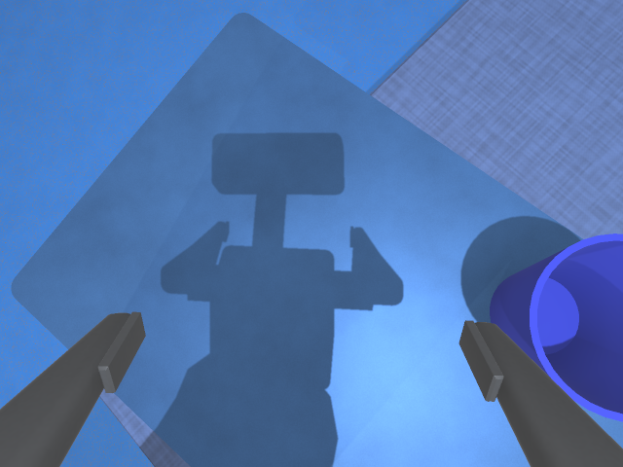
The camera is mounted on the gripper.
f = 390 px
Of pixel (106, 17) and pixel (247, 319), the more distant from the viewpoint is pixel (106, 17).
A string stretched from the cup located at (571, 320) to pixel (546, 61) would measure 16.7 centimetres.
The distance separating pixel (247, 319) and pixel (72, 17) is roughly 118.2 centimetres.
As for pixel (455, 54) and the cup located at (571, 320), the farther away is pixel (455, 54).
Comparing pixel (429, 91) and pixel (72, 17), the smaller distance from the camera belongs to pixel (429, 91).
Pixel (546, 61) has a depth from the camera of 25.9 centimetres.
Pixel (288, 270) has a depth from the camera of 25.3 centimetres.
